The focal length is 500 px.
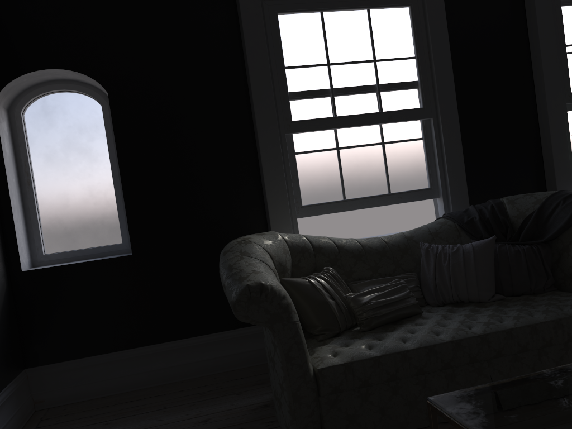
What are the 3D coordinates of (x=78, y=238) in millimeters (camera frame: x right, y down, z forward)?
(-1776, 118, 4239)

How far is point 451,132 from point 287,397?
2.93m

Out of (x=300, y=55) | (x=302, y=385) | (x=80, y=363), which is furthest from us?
(x=300, y=55)

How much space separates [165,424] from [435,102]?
3438 millimetres

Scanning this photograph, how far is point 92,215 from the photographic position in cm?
426

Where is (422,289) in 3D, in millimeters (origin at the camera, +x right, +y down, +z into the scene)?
(997, 478, 3630)

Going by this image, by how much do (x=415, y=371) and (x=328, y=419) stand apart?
553 mm

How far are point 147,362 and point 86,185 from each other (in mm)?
1587

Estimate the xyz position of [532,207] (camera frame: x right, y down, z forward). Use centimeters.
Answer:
(186, -13, 373)

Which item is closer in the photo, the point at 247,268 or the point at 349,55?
the point at 247,268

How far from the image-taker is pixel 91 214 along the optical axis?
4.26m

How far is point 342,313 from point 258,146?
64.0 inches

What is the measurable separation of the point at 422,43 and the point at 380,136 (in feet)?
2.96

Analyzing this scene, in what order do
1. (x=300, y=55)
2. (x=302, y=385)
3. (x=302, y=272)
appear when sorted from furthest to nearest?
1. (x=300, y=55)
2. (x=302, y=272)
3. (x=302, y=385)

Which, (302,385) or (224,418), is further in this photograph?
(224,418)

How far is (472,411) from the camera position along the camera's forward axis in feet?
5.23

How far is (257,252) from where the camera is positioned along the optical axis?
122 inches

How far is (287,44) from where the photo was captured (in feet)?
13.7

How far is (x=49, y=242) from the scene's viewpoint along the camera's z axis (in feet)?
13.7

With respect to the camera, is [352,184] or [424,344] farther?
[352,184]

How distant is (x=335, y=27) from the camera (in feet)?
14.0

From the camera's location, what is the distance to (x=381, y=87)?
4.36m

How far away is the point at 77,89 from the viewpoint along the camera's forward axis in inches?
165
